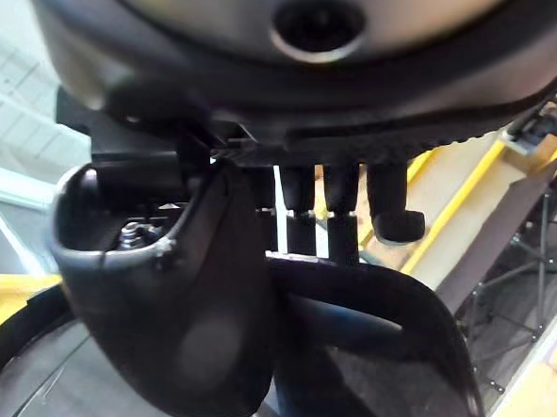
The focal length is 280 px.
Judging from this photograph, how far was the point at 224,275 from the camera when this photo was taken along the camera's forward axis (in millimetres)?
61

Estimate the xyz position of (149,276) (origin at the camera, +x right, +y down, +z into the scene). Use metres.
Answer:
(-0.022, 0.012, 0.050)

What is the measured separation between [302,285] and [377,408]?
0.05 metres

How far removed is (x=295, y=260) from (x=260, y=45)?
0.07m

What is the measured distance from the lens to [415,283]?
0.09 m

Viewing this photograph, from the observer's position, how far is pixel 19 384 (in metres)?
0.14

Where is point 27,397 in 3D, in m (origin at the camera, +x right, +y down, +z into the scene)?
(-0.122, 0.092, 0.138)

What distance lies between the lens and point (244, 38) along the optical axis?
44 millimetres

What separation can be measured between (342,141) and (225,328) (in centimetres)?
4.8

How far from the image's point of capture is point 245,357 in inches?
2.63

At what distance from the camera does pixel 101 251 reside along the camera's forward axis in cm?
5.2

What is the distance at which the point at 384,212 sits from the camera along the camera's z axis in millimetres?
127

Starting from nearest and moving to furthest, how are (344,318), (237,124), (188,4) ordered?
(188,4), (237,124), (344,318)

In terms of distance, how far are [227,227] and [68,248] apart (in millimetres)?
29

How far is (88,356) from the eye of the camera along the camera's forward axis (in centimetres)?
14.0

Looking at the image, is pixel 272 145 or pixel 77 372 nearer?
pixel 272 145

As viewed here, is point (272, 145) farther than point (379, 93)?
Yes
